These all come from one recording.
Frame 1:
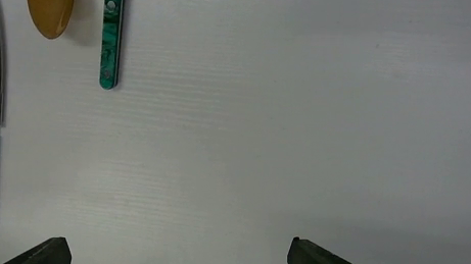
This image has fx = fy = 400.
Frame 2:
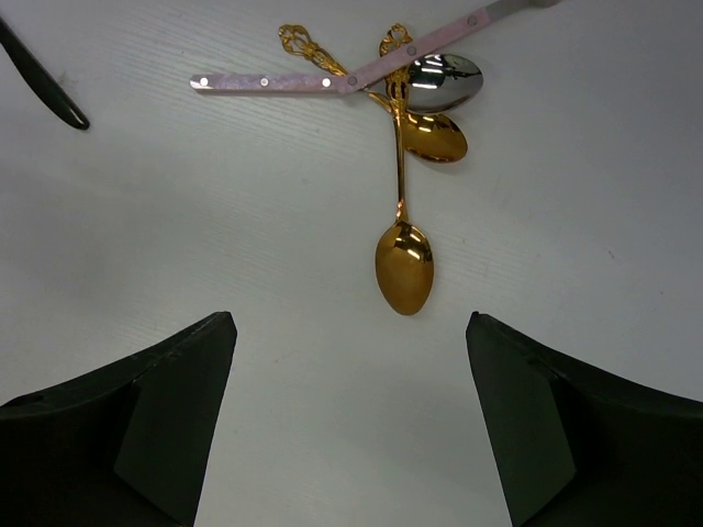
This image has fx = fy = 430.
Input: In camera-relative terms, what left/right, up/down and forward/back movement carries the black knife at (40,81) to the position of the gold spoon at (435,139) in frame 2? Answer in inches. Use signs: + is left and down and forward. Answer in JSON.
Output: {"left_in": -11.7, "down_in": 2.1, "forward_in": -1.2}
